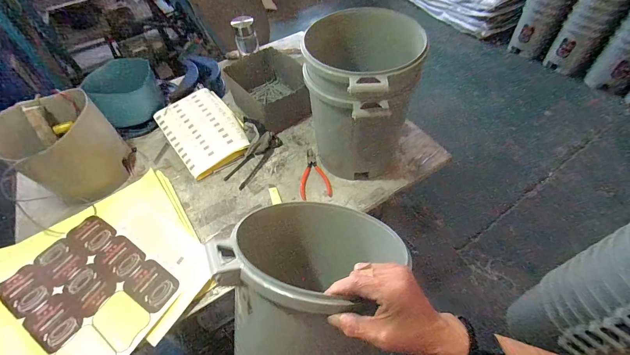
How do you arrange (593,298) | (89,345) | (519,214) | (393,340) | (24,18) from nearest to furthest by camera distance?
(393,340)
(89,345)
(593,298)
(519,214)
(24,18)

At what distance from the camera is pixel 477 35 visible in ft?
7.453

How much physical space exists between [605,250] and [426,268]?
64.5 cm

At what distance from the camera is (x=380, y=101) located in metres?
0.536

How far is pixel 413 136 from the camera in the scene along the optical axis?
87.6 cm

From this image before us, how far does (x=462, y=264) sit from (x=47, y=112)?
147.6 cm

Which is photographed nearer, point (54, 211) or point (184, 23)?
point (54, 211)

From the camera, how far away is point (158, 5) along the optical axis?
1.922 meters

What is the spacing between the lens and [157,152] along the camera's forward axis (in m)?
0.887

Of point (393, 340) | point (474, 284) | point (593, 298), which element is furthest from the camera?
point (474, 284)

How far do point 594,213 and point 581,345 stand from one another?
48.5 cm

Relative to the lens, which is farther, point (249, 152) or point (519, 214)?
point (519, 214)

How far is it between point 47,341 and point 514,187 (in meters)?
1.818

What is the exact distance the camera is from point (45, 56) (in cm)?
174.3

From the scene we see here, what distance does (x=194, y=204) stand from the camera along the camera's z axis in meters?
0.756

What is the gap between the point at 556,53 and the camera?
1.952 m

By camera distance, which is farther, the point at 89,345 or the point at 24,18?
the point at 24,18

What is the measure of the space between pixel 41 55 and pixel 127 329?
1.936 m

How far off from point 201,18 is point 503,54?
2.069 m

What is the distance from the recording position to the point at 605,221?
1.006 meters

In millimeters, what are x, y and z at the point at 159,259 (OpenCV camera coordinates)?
(-337, 176, 652)

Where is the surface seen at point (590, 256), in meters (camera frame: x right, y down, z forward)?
(0.667, 0.191, 0.728)

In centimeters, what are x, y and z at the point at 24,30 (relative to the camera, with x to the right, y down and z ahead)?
(-157.9, -79.8, 163.7)
